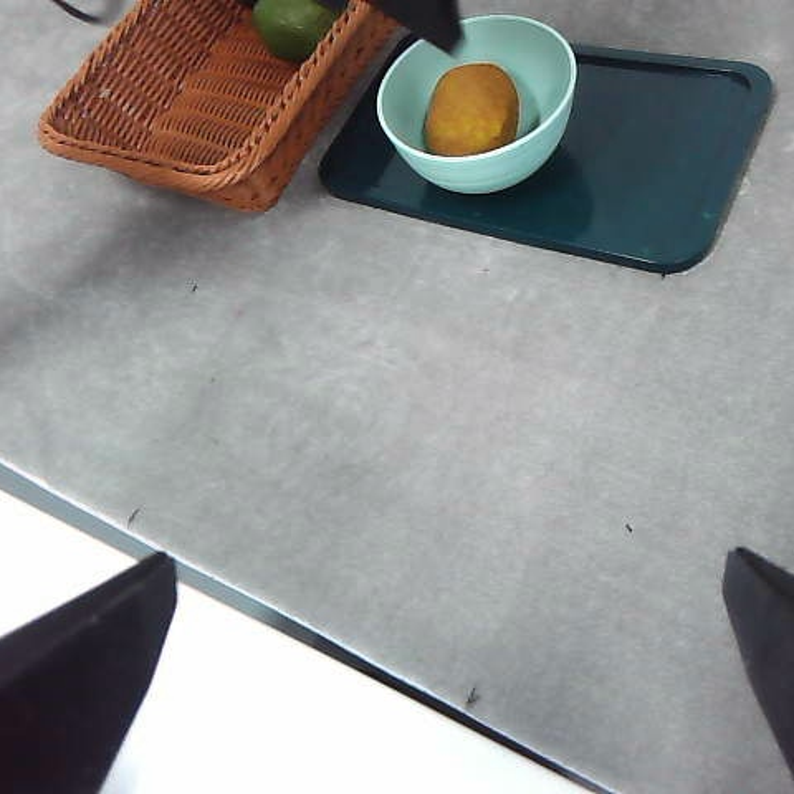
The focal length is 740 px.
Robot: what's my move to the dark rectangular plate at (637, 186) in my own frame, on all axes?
11.3 cm to the right; 2.6 cm up; 36.2 cm forward.
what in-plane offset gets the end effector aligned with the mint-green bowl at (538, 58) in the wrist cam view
5.5 cm to the right; 9.9 cm up.
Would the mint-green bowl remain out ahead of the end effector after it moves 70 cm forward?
No.
